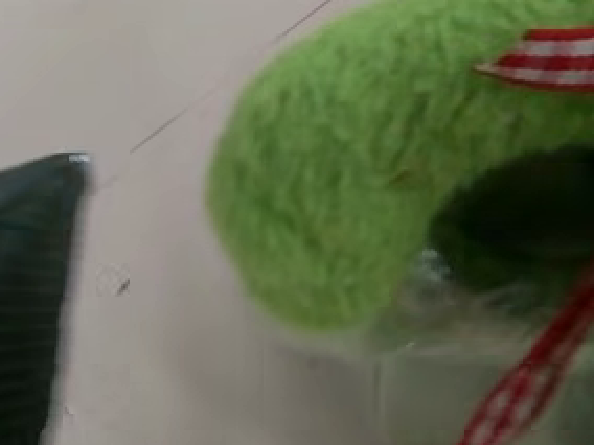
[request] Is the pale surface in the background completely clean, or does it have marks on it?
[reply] It has marks on it, including a thin dark line and a small dark spot.
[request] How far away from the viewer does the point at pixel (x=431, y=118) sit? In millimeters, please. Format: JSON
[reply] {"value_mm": 85}
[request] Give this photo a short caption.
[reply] Fuzzy green object with checked ribbon, close up
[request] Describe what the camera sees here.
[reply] A fuzzy bright green object fills much of the upper right, with pieces of red and white checked ribbon and a dark shape near it. Behind it is a pale, marked surface, and a dark gripper finger shows at the left edge. The view is close up and rather blurry.
